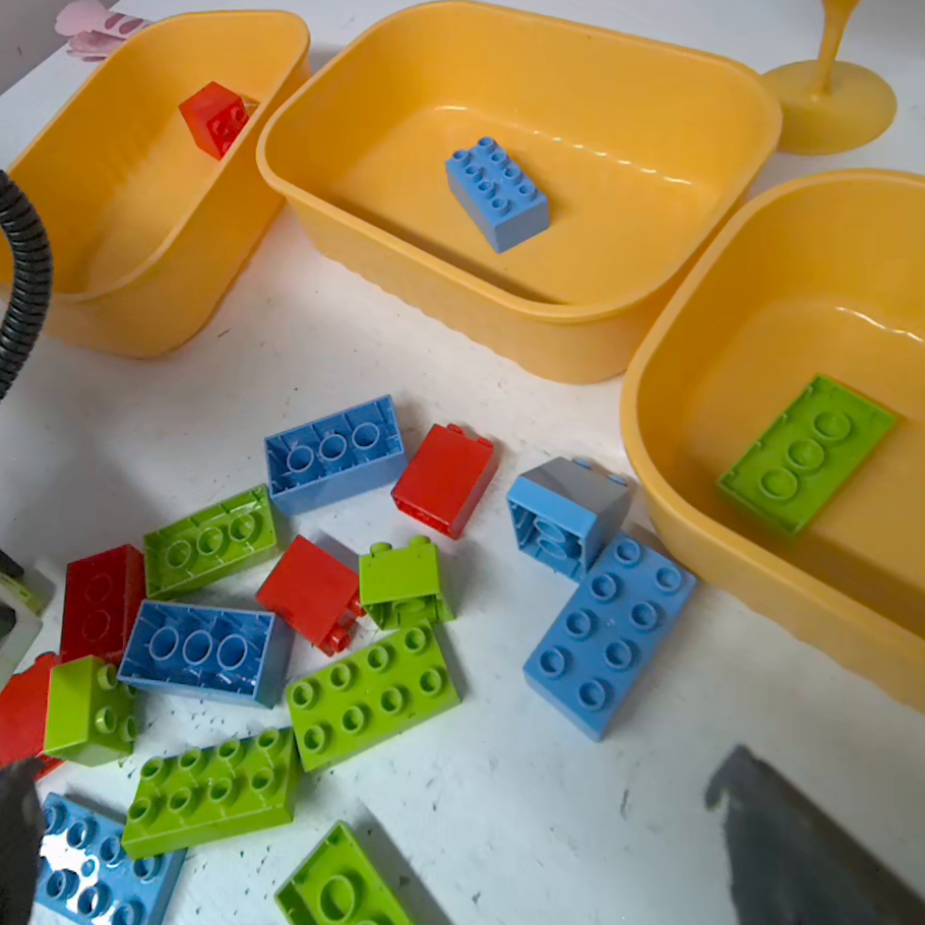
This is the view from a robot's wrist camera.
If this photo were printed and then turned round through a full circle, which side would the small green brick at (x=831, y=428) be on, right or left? right
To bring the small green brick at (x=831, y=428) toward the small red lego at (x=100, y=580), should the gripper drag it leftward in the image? yes
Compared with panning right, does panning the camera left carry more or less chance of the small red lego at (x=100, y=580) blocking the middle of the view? more
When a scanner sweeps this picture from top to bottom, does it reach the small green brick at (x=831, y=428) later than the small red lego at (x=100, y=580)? no
